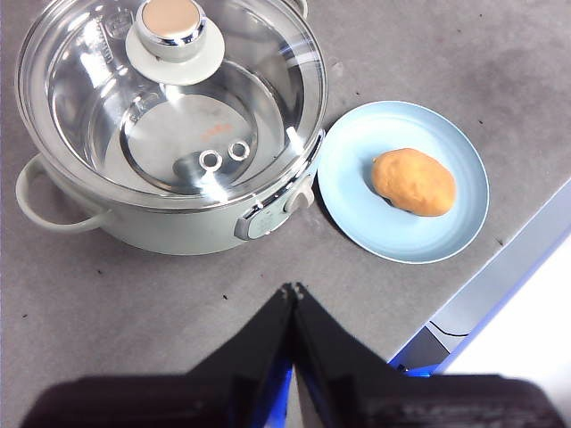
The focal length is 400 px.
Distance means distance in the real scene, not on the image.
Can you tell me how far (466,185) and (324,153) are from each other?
6.70 inches

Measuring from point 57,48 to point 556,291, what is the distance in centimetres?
57.6

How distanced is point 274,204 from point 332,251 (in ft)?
0.429

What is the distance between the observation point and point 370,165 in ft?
1.559

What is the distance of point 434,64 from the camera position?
1.798 feet

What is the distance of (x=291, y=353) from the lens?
0.118m

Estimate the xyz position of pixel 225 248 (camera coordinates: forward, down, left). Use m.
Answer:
(0.383, 0.032, 0.063)

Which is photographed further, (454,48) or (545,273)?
(454,48)

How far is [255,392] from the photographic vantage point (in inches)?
2.85

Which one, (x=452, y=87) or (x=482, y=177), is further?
(x=452, y=87)

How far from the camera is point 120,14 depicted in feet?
1.180

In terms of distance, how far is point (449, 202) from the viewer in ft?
1.409

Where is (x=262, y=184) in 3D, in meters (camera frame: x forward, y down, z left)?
(0.308, -0.023, 0.022)

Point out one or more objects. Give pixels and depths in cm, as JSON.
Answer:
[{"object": "orange-brown potato", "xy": [412, 182], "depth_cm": 42.5}, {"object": "sage-green steamer", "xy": [169, 227], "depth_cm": 31.8}, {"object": "light-blue plate", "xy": [351, 168], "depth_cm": 47.0}]

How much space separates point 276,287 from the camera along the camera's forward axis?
0.420 metres

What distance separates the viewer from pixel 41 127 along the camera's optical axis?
30.0 centimetres

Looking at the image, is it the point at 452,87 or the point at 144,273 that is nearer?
the point at 144,273

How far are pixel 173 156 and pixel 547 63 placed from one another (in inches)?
20.94
